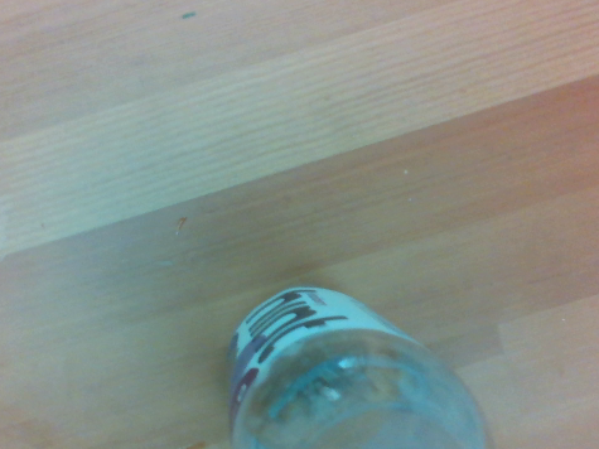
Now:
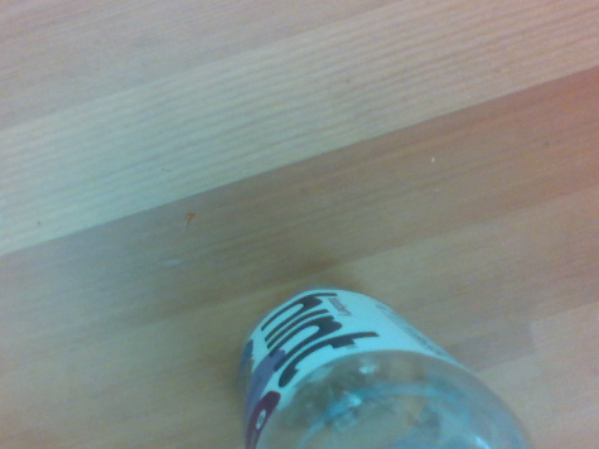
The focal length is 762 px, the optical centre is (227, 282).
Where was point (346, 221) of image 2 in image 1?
[326, 227]
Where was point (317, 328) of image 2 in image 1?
[294, 315]
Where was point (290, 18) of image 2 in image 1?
[276, 42]
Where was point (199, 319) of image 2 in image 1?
[190, 317]
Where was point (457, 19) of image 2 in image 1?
[427, 44]
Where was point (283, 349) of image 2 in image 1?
[263, 335]
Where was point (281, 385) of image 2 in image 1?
[260, 361]
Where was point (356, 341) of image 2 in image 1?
[327, 322]
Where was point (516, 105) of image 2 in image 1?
[482, 122]
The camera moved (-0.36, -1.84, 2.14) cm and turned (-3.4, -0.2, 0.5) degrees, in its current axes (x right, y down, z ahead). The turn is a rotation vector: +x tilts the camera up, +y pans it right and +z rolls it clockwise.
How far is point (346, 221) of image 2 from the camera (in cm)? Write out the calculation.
Same point in image 1: (326, 227)
Lens distortion: small
Corrected for the turn = (326, 227) rotated by (3.4, 0.2, -0.5) degrees = (329, 180)
Parallax in y = 180 - 221 = -41 px
Pixels from centre = 180 - 282 = -102 px
Depth = (focal length * move down - pixels from centre * move ahead) / parallax = (762 * (-1.84) - (-102) * 2.14) / (-41) = (-1402.08 - (-218.28)) / (-41) = -1183.8 / (-41) = 28.9 cm
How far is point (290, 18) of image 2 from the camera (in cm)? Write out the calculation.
Same point in image 1: (276, 42)
Lens distortion: small
Corrected for the turn = (276, 42) rotated by (3.4, 0.2, -0.5) degrees = (277, -9)
Parallax in y = -9 - 18 = -27 px
Pixels from centre = -9 - 282 = -291 px
Depth = (focal length * move down - pixels from centre * move ahead) / parallax = (762 * (-1.84) - (-291) * 2.14) / (-27) = (-1402.08 - (-622.74)) / (-27) = -779.34 / (-27) = 28.9 cm
